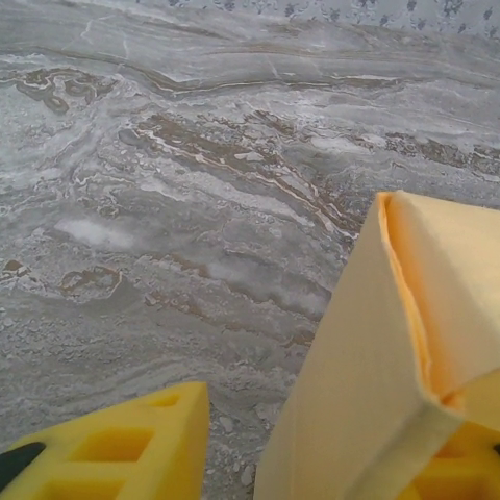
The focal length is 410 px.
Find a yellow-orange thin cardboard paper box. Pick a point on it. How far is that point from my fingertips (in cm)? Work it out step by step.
Where the fingertips would meet: pixel (267, 404), depth: about 9.3 cm
Yellow-orange thin cardboard paper box: pixel (456, 320), depth: about 5.0 cm
Ahead = object depth - fingertip depth = 5.0 - 9.3 = -4.3 cm
Right of the fingertips: about 2.3 cm
Down from the fingertips: about -2.6 cm
Distance = sqrt(ahead^2 + right^2 + down^2) = sqrt((-4.3)^2 + 2.3^2 + (-2.6)^2) = 5.5 cm
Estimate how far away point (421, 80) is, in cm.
35.4
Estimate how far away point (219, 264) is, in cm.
17.9
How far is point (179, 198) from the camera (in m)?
0.20
